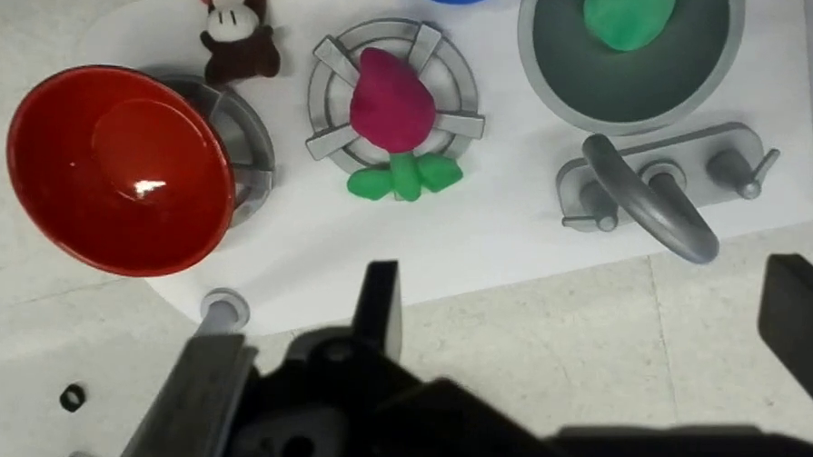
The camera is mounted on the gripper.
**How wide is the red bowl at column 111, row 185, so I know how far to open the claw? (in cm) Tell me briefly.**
Probably around 16.9 cm.

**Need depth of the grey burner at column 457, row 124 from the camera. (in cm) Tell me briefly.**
It's 50.4 cm away.

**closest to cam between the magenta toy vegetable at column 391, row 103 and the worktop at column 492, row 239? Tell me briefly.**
Closer: the magenta toy vegetable

